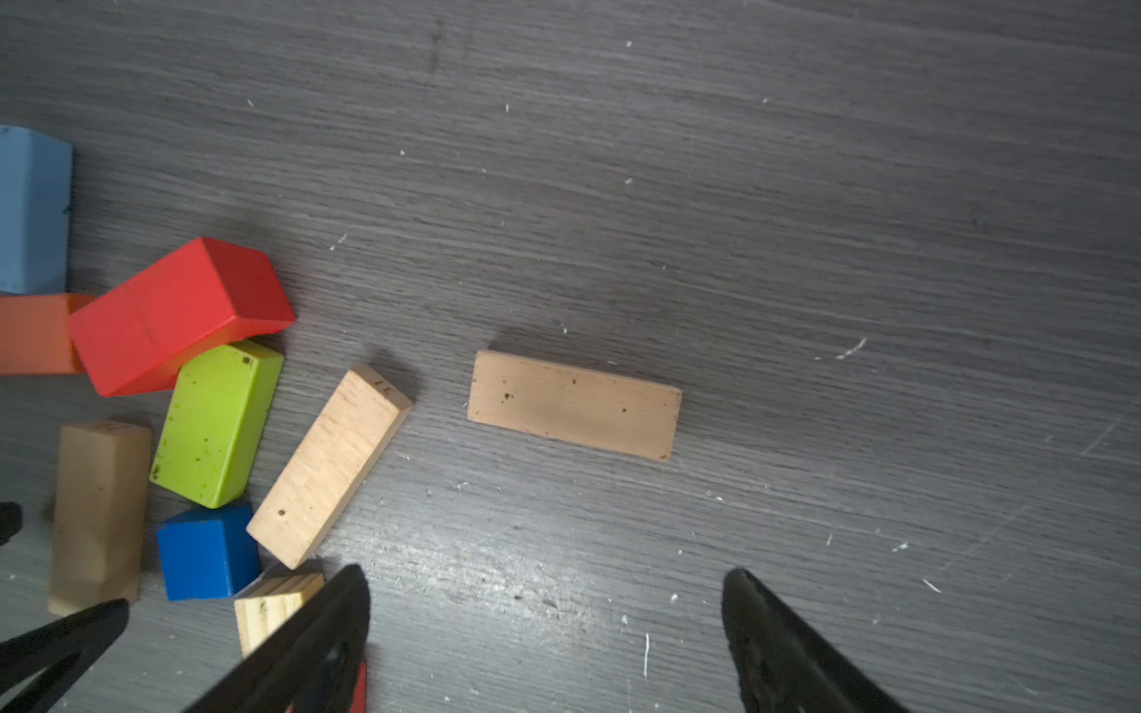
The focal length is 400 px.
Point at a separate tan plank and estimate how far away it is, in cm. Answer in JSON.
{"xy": [588, 407], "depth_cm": 14.0}
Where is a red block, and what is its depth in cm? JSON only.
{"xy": [208, 298], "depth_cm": 13.6}
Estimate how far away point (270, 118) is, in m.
0.158
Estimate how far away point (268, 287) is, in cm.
15.5
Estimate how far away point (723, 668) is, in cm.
15.6
